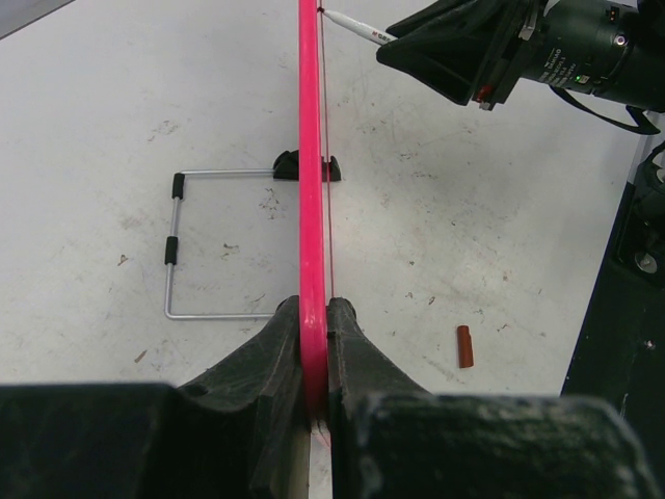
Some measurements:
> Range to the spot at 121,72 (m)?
About 0.503 m
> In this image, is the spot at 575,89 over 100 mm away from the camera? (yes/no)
Yes
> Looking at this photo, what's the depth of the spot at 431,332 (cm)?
About 43.8 cm
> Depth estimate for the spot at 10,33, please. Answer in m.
About 0.502 m
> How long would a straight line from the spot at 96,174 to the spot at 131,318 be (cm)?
About 15.6 cm
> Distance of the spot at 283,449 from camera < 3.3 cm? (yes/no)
No
